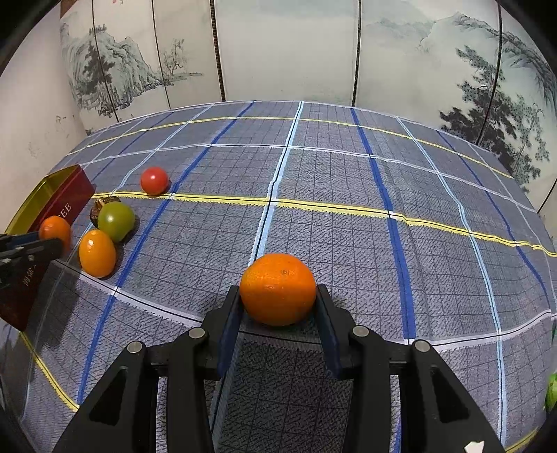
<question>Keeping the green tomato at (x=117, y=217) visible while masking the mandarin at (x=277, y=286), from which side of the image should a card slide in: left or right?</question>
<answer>right</answer>
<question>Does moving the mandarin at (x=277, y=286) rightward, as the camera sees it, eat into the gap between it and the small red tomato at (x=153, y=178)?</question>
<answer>no</answer>
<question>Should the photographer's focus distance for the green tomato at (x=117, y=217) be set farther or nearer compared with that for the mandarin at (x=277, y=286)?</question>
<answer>farther</answer>
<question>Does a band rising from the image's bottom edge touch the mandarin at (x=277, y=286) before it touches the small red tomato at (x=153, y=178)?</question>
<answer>yes</answer>
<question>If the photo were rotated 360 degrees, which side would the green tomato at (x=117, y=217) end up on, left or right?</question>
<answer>left</answer>
